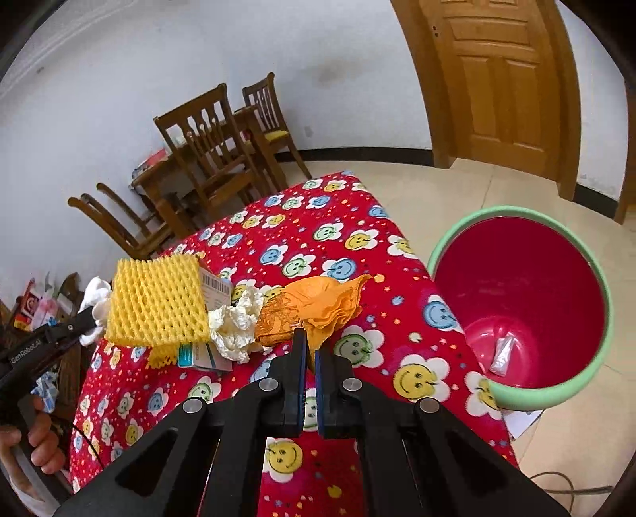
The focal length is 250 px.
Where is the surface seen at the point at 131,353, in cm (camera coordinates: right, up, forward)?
(-26.2, -11.7, 27.2)

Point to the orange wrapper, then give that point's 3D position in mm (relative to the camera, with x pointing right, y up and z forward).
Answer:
(318, 302), at (3, -15, 126)

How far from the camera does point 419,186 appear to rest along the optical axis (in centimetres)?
130.2

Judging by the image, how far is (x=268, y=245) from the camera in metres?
0.324

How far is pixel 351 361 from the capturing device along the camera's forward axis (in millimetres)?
171

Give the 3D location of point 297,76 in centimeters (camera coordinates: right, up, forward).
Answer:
(-12.5, 157.9, 152.2)

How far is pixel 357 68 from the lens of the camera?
119.2 centimetres

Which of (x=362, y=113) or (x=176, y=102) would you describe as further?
(x=176, y=102)

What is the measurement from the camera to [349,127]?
64.95 inches

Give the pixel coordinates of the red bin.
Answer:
(588, 278)

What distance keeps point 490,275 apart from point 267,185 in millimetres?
1472

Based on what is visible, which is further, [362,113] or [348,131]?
[348,131]

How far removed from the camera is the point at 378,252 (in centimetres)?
23.6

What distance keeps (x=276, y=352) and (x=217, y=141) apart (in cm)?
122.8

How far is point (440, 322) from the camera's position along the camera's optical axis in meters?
0.164

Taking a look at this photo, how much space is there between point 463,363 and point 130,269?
0.267 metres

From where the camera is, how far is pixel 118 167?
1614mm

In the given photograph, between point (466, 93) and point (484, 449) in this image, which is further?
point (466, 93)

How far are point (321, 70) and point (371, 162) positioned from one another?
835 millimetres
